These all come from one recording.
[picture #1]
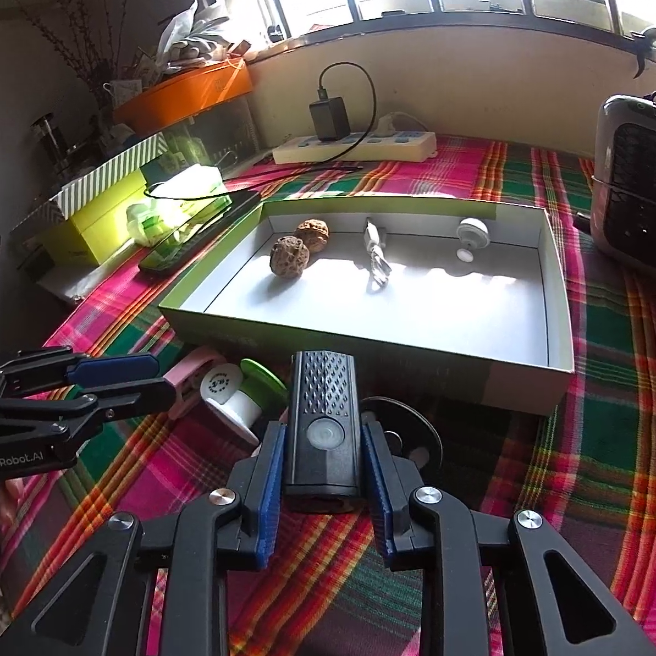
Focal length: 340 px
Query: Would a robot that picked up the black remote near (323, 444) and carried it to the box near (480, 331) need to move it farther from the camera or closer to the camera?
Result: farther
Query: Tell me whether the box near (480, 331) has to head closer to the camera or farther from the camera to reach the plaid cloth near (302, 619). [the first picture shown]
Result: closer
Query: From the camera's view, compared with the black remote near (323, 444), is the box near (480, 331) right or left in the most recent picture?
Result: right
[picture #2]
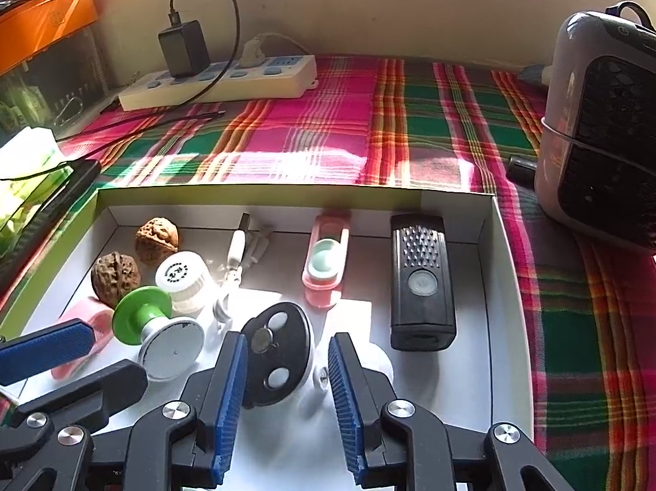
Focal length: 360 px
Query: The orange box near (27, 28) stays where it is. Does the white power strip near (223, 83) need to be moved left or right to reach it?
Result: left
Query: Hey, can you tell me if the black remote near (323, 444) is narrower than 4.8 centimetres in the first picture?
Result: yes
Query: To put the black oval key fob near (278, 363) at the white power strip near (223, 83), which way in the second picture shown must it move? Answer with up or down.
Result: up
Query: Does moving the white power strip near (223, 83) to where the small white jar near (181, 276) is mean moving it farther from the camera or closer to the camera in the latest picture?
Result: closer
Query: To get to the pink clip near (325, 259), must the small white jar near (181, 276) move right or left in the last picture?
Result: right
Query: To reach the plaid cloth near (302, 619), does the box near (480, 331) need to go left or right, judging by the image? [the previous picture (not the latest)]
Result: left
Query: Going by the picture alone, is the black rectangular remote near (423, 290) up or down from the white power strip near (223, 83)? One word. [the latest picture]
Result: down
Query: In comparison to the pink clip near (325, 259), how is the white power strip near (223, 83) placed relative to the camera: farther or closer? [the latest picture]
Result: farther
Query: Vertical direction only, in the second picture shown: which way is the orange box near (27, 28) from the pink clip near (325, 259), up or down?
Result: up
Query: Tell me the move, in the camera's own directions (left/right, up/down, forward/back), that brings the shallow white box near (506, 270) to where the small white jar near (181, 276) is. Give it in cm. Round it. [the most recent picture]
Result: left 15, down 0, forward 4
